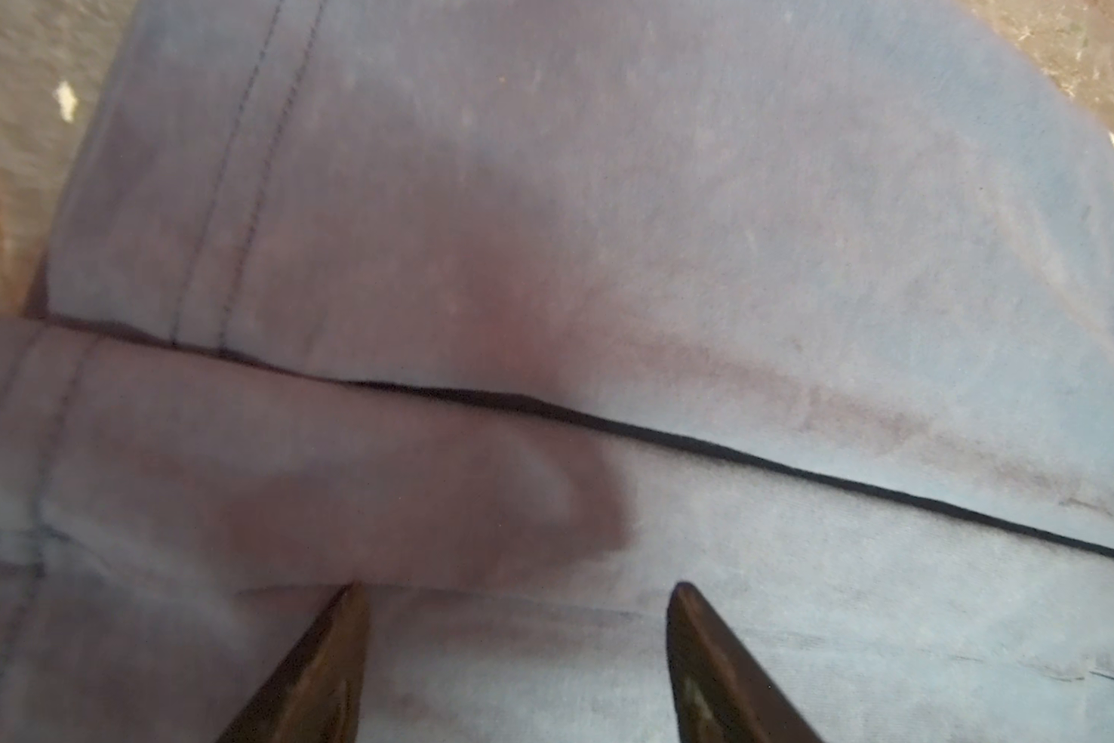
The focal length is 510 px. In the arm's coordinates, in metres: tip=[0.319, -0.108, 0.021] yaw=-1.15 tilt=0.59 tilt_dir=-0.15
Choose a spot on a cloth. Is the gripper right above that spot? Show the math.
Cloth: pixel (599, 146)
Going straight down, the gripper lands at: (490, 586)
Gap right in the image ≈ 0.027 m
Gap up in the image ≈ 0.089 m
Image right, in the arm's axes = (cos(yaw), sin(yaw)) = (cos(-1.15), sin(-1.15)) = (0.408, -0.913)
Image up, in the arm's axes = (-sin(yaw), cos(yaw)) = (0.913, 0.408)
Move = gap right × image right + gap up × image up = 0.027 × (0.408, -0.913) + 0.089 × (0.913, 0.408) = (0.092, 0.012) m
New position = tip + move = (0.319, -0.108) + (0.092, 0.012) = (0.411, -0.096) m
Distance to move = √(0.092² + 0.012²) = 0.093 m
Lined up (within 0.02 m)? 0.093 ≥ 0.02, so no
